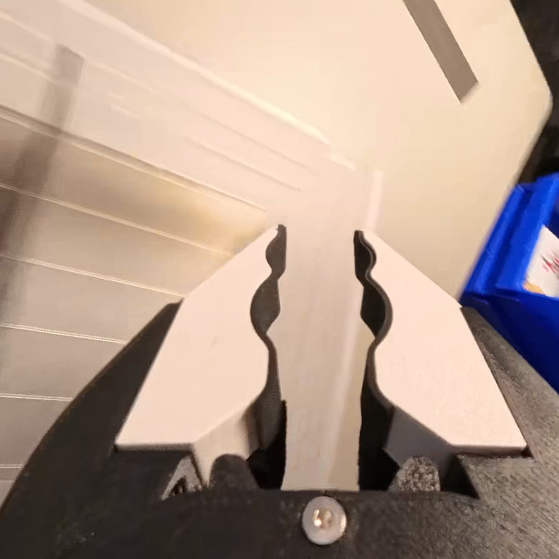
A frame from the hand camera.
1. Pixel column 489, row 273 from pixel column 230, row 251, distance in mm? A rough figure will do.
337 mm
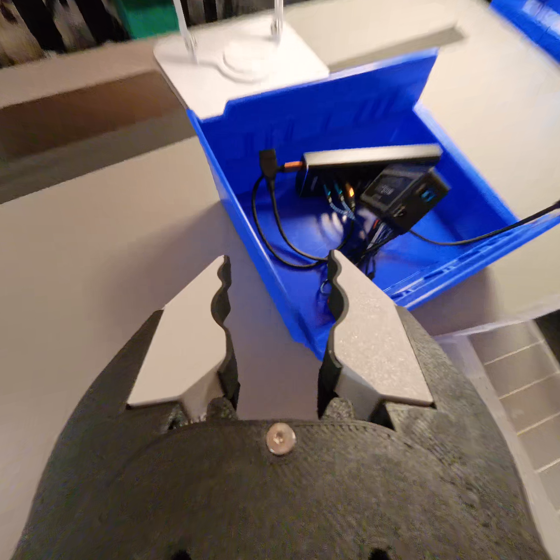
2. The bench near column 91, row 242 from the bin near column 318, row 127, distance in mm? A rough figure will do.
272 mm
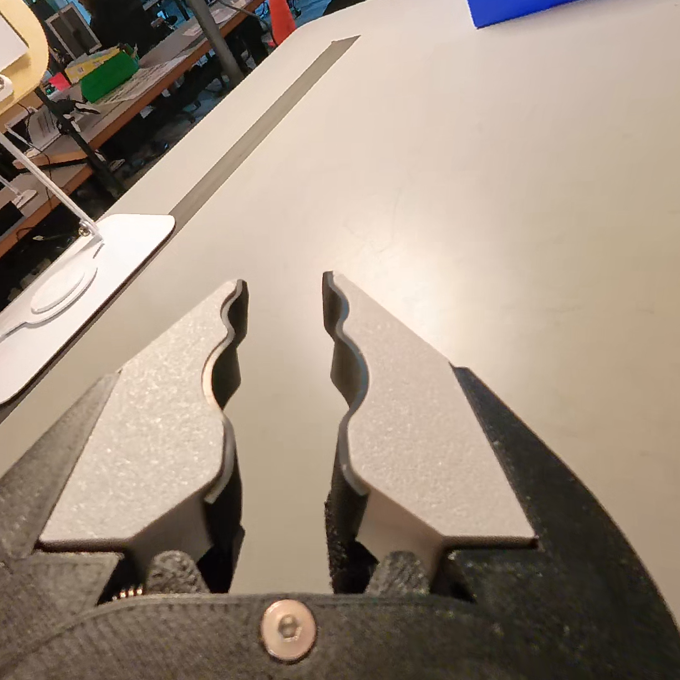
3. The stand near column 66, row 303 from the bare table near column 533, row 257, distance in mm? A rough figure will do.
370 mm
